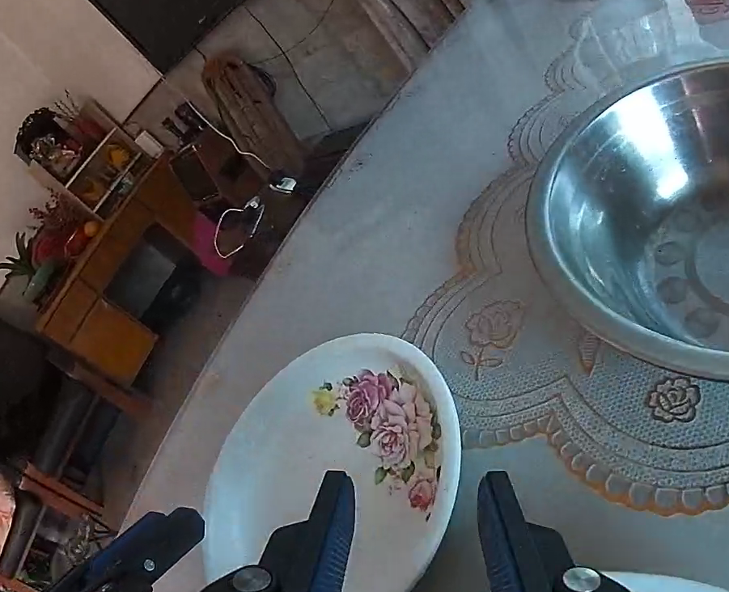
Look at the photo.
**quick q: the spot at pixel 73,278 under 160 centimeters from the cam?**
No.

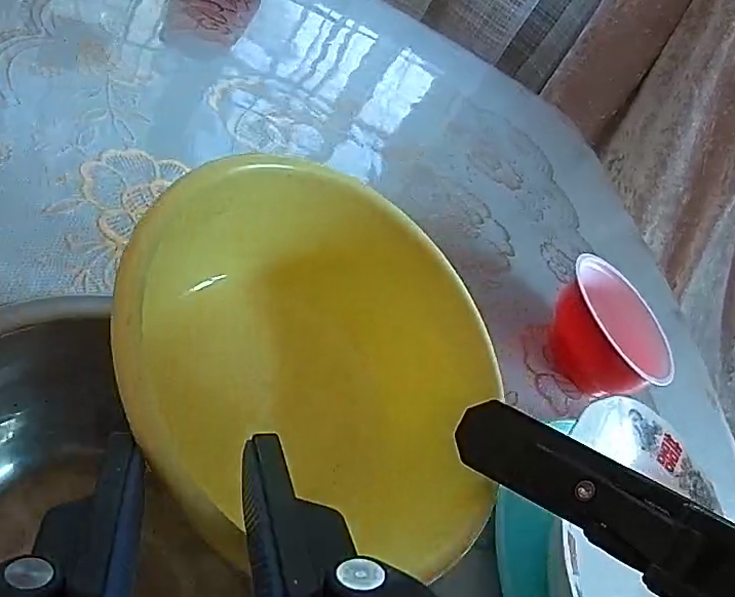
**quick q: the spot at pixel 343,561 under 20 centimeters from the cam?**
Yes.

